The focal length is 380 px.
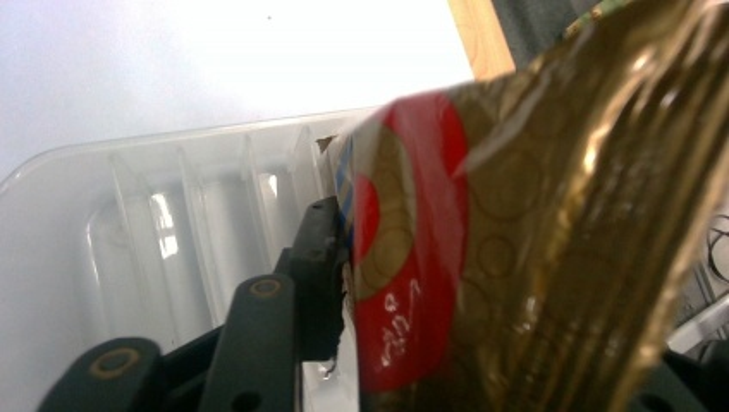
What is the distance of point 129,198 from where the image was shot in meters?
0.185

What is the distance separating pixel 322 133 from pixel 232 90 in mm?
78

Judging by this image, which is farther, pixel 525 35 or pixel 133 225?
pixel 525 35

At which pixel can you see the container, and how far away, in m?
(171, 213), 0.189 m

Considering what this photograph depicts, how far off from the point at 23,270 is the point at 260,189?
0.111 metres

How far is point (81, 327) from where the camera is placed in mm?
173

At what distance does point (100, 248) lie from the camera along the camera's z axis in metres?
0.179

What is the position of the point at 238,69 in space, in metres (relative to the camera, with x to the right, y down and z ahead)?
(-0.072, -0.078, 0.213)

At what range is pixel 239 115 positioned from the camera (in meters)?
0.210

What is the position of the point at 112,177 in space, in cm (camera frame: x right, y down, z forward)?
(-12.4, -1.4, 18.4)

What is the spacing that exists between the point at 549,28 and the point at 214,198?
4.337ft

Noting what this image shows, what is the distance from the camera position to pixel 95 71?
0.621ft

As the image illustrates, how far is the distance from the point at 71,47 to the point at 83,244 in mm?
100

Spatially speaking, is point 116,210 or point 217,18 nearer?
point 116,210

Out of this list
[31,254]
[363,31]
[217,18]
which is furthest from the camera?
[363,31]

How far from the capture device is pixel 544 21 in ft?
3.880

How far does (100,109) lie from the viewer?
0.616 feet

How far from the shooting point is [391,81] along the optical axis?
0.246 m
